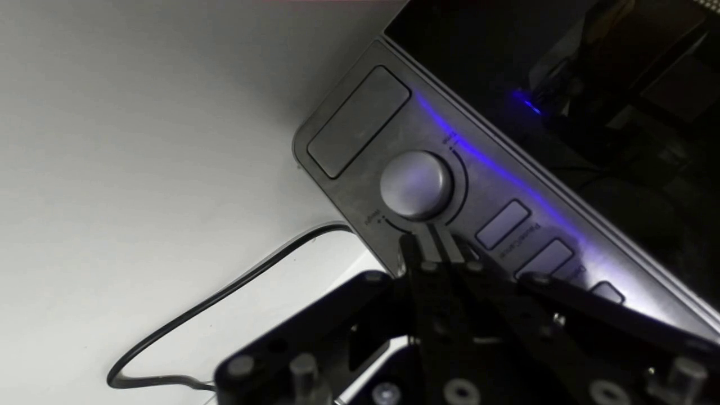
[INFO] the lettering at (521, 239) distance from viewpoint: 157mm
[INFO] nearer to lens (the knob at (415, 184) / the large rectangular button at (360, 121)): The knob
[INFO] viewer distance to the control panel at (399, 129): 186mm
